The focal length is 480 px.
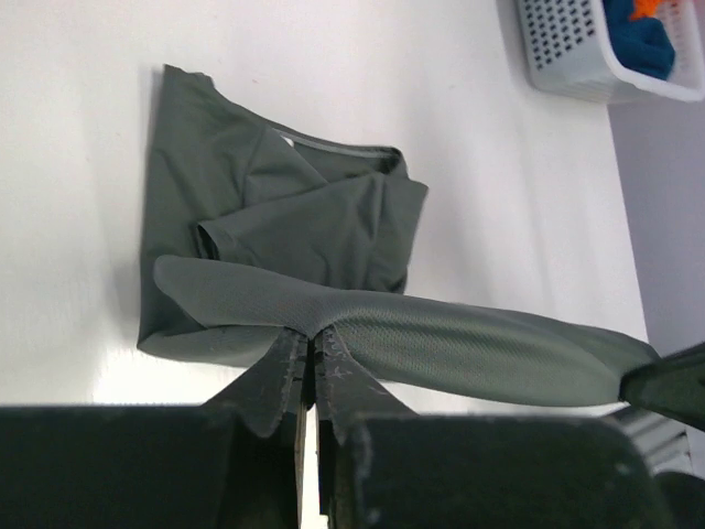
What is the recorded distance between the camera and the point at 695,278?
685mm

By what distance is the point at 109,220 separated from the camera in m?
0.28

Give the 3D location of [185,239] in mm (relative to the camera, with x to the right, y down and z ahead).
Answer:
(-112, -17, 309)

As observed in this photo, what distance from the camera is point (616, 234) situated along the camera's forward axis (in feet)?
2.19

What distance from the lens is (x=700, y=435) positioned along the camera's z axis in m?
0.69

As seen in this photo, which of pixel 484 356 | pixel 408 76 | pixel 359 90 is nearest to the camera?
pixel 484 356

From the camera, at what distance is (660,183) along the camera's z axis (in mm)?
708

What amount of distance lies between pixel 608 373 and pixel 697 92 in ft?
1.80

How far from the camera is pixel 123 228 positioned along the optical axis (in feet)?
0.95

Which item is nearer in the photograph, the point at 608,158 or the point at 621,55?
the point at 621,55

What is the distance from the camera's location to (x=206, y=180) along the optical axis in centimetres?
32.5

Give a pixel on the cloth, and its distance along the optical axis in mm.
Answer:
(464, 336), 180 mm

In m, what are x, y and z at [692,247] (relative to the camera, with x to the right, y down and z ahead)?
(0.468, -0.023, 0.686)

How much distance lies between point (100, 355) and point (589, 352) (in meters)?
0.27

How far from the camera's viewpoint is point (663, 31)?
58.7cm

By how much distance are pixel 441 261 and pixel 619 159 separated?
1.511 feet

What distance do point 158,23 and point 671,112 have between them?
2.263 ft

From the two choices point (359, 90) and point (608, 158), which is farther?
point (608, 158)
